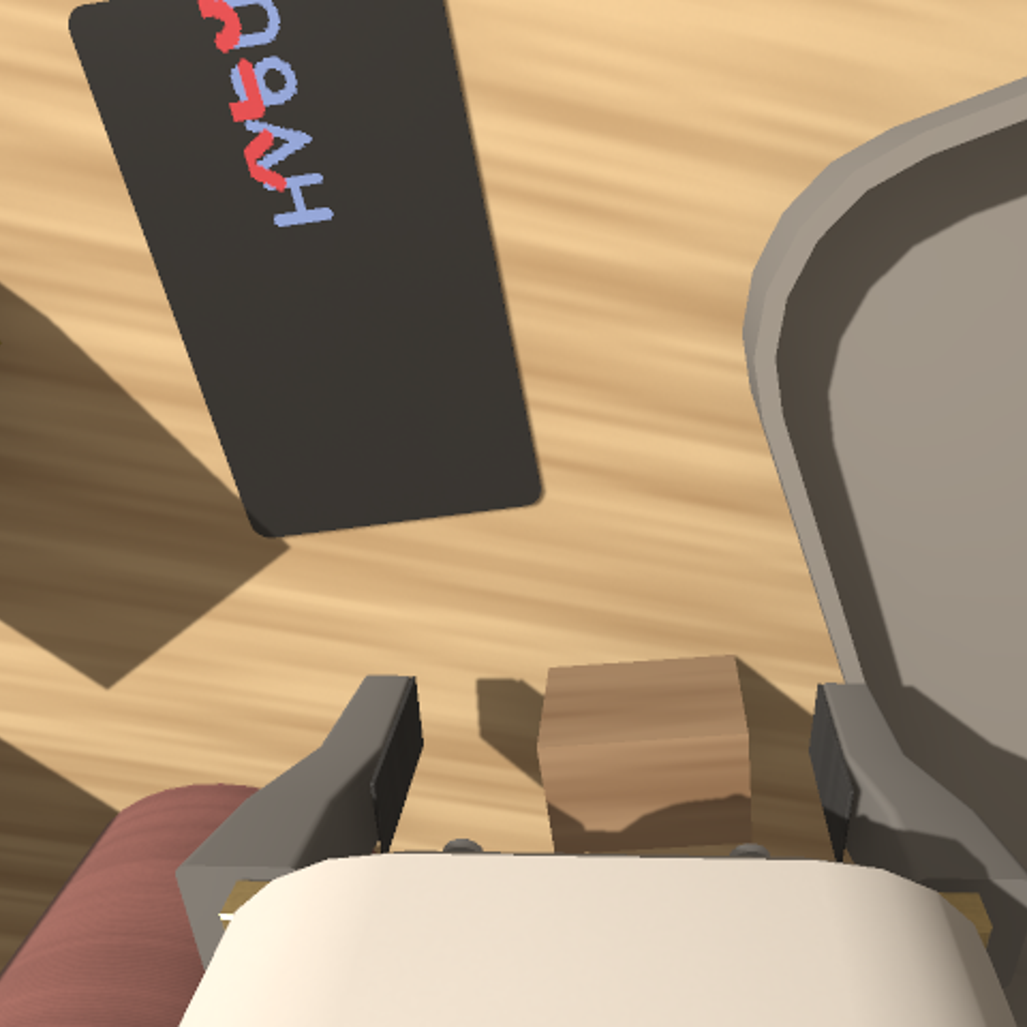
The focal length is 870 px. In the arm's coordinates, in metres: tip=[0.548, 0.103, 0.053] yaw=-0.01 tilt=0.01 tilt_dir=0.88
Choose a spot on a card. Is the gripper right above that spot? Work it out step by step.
Card: pixel (319, 251)
Where the gripper would land: (618, 653)
Gap right in the picture ≈ -0.049 m
Gap up in the picture ≈ 0.078 m
Picture right, in the arm's axes = (cos(yaw), sin(yaw)) = (cos(-0.01), sin(-0.01)) = (1.000, -0.010)
Picture up, in the arm's axes = (-sin(yaw), cos(yaw)) = (0.010, 1.000)
Move = gap right × picture right + gap up × picture up = -0.049 × (1.000, -0.010) + 0.078 × (0.010, 1.000) = (-0.048, 0.078) m
New position = tip + move = (0.548, 0.103) + (-0.048, 0.078) = (0.500, 0.181) m
Distance to move = √((-0.048)² + 0.078²) = 0.092 m
Lined up (within 0.02 m)? 0.092 ≥ 0.02, so no
